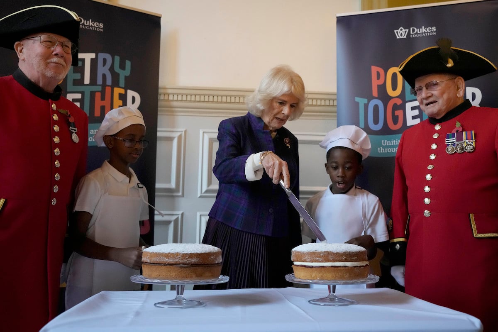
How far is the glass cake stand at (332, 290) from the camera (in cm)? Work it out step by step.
Edges: (285, 278), (379, 279)
Actual size: about 29.9 cm
Size in the image = sqrt((379 - 285)^2 + (279 - 278)^2) = 94 px
Focal length: about 460 px
Distance from the camera = focal length * actual size / size in the image = 460 * 29.9 / 94 = 146.3 cm
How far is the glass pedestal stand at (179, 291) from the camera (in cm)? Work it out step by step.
Edges: (131, 280), (228, 280)
Actual size: about 30.1 cm
Size in the image = 228 - 131 = 97 px
Distance from the camera = focal length * actual size / size in the image = 460 * 30.1 / 97 = 142.7 cm
